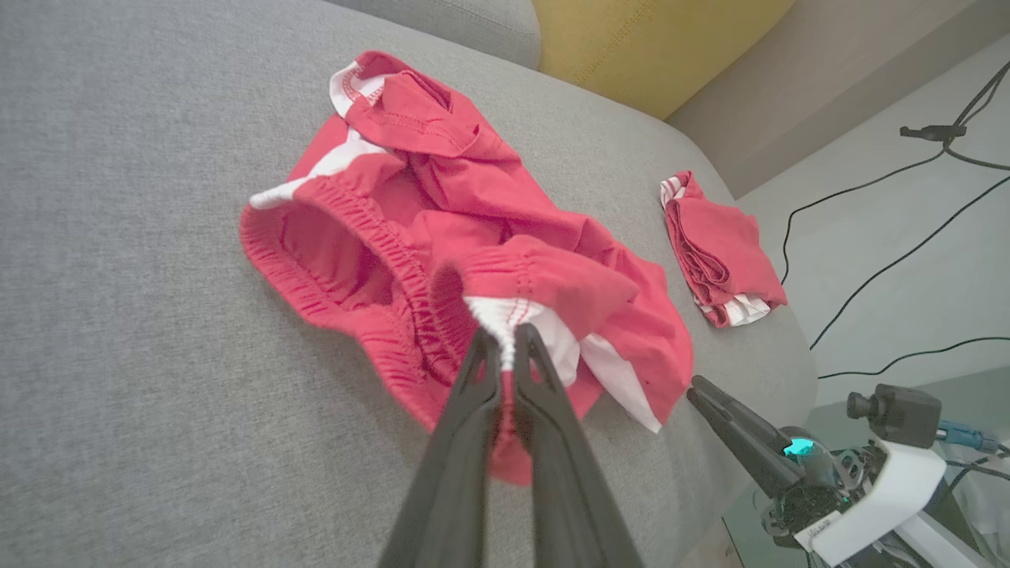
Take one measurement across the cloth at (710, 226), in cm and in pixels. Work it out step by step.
True size ~ 17.9 cm
Endpoints: (688, 171), (749, 322)
Size in pixels = sqrt((749 - 688)**2 + (322 - 171)**2) = 163 px
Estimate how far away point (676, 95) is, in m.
0.712
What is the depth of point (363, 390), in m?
0.180
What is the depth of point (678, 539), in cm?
29.1
